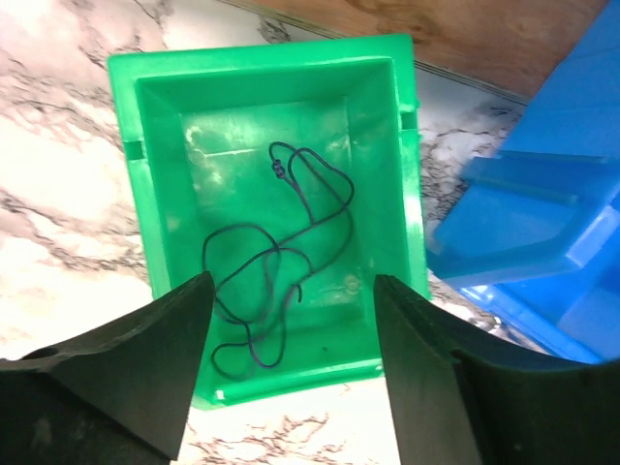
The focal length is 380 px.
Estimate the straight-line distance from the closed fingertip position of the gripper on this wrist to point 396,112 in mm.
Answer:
82

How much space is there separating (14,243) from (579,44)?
0.357m

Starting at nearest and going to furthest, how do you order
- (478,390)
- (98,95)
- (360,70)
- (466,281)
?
(478,390) < (360,70) < (466,281) < (98,95)

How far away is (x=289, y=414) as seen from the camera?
26.1cm

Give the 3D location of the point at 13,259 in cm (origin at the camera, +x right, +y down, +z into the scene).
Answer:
(-17.3, 1.3, 21.7)

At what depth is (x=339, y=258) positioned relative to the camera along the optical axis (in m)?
0.244

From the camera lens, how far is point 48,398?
0.054 metres

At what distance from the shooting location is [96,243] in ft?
0.730

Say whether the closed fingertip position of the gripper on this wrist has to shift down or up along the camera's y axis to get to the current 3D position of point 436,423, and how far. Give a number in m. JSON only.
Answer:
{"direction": "down", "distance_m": 0.021}

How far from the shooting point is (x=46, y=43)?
0.202 m

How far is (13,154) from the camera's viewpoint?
0.208 m

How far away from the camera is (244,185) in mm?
227

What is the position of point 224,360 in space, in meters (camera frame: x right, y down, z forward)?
(-0.052, 0.073, 0.224)

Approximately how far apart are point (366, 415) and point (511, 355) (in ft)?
0.744

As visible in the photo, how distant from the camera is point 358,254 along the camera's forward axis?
24.5 centimetres

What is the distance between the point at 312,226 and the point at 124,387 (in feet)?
0.561

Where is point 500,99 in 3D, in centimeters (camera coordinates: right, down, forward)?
(12.3, -9.0, 24.6)

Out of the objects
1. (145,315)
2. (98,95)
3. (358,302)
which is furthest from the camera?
(358,302)

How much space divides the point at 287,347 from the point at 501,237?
13.6 centimetres

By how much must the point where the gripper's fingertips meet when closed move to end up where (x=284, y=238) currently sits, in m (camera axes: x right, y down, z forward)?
(-0.011, -0.018, 0.088)

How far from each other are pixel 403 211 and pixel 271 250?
0.099 meters

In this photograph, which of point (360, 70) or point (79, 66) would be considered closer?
point (360, 70)

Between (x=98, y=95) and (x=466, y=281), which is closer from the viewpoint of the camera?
(x=466, y=281)

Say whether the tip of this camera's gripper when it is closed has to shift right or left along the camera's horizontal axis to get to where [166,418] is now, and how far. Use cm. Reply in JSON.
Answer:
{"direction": "left", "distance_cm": 3.1}

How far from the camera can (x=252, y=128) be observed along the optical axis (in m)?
0.222

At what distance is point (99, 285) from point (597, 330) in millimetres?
322
